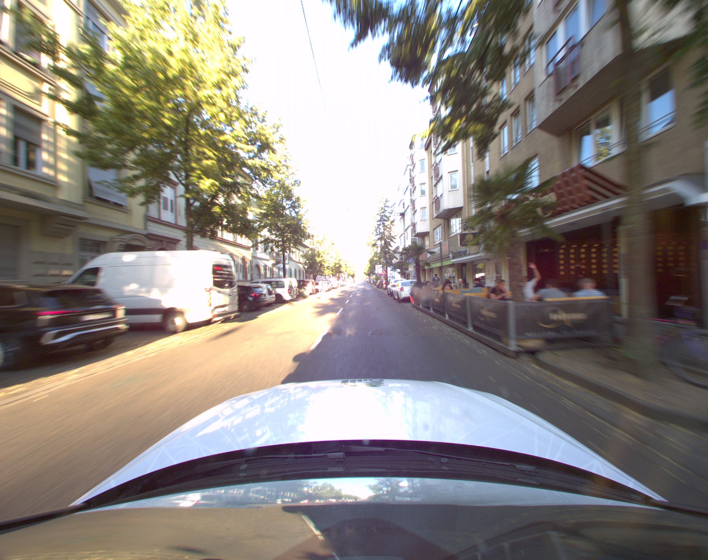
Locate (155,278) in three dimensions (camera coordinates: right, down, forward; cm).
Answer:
(-647, 1, 842)

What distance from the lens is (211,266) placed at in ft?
28.3

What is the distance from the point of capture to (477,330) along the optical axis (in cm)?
672

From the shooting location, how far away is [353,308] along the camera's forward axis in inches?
579

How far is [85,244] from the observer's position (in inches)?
479

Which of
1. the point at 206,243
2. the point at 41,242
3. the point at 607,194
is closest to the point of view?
the point at 607,194

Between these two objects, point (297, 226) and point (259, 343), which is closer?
point (259, 343)

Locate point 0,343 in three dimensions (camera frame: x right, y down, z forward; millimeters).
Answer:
(-5569, 989, 4110)

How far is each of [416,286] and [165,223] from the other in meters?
15.7

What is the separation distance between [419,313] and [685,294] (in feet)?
30.2

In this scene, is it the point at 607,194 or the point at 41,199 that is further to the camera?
the point at 41,199

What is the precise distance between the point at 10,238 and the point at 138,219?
544cm

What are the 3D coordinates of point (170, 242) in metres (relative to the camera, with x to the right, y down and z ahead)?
(-11.96, -2.22, 16.79)

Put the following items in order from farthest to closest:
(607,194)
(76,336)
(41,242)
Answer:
(41,242) → (607,194) → (76,336)

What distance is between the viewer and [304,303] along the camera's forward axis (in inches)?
734

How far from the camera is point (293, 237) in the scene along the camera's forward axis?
24.3m

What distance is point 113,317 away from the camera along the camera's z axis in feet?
19.9

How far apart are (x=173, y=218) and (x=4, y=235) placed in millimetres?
8282

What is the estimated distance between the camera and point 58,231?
10335mm

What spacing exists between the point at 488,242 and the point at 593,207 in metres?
4.04

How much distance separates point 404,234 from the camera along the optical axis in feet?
140

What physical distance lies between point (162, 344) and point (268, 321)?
391 centimetres

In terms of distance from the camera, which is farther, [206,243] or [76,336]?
[206,243]
